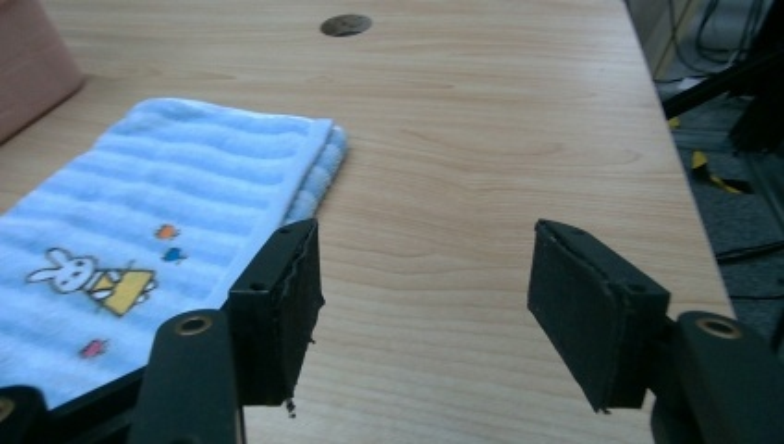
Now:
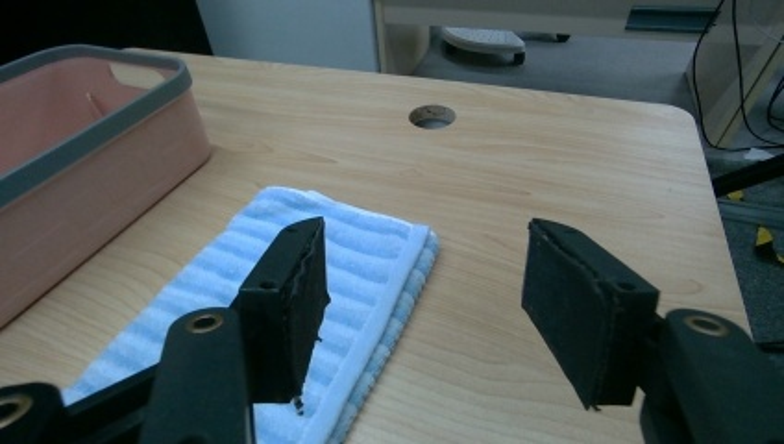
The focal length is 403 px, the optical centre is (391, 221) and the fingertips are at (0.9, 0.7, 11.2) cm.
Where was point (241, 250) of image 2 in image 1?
[104, 169]
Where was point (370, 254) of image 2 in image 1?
[265, 157]
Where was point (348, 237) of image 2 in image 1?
[239, 143]
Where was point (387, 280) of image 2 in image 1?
[281, 180]
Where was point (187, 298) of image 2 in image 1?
[26, 226]
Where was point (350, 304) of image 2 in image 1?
[237, 211]
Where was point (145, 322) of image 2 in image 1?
out of view
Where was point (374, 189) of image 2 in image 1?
[277, 99]
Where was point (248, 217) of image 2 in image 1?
[118, 134]
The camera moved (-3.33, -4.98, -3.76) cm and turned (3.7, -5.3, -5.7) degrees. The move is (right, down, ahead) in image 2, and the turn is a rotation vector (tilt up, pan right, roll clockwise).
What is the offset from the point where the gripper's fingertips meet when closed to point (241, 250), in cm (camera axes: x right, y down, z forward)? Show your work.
In image 1: (104, 169)
Lens distortion: small
With the camera's turn undone = (104, 169) rotated by (-3.7, 5.3, 5.7) degrees = (164, 173)
Disparity in x = 164 − 241 = -77 px
Pixels from centre = 164 − 391 = -227 px
Depth = (focal length × move right − pixels from centre × move ahead) / disparity = (403 × (-3.33) − (-227) × (-3.76)) / (-77) = (-1341.99 − 853.52) / (-77) = -2195.51 / (-77) = 28.5 cm
Right of the camera = (x − centre x) × depth / focal length = (241 − 391) × 28.5 / 403 = -10.6 cm
Down from the camera = (y − centre y) × depth / focal length = (250 − 221) × 28.5 / 403 = 2.1 cm
Offset = (right, down, depth) − fingertips = (-10.6, 2.1, 28.5) − (0.9, 0.7, 11.2) = (-11.5, 1.4, 17.3) cm
Between the fingers? no
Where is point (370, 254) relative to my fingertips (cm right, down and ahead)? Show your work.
In image 1: (265, 157)
Lens distortion: small
With the camera's turn undone = (265, 157) rotated by (-3.7, 5.3, 5.7) degrees = (311, 175)
Disparity in y = 175 − 254 = -79 px
Pixels from centre = 175 − 221 = -46 px
Depth = (focal length × move down − pixels from centre × move ahead) / disparity = (403 × (-4.98) − (-46) × (-3.76)) / (-79) = (-2006.94 − 172.96) / (-79) = -2179.9 / (-79) = 27.6 cm
Right of the camera = (x − centre x) × depth / focal length = (370 − 391) × 27.6 / 403 = -1.4 cm
Down from the camera = (y − centre y) × depth / focal length = (254 − 221) × 27.6 / 403 = 2.3 cm
Offset = (right, down, depth) − fingertips = (-1.4, 2.3, 27.6) − (0.9, 0.7, 11.2) = (-2.3, 1.6, 16.4) cm
Between the fingers? no
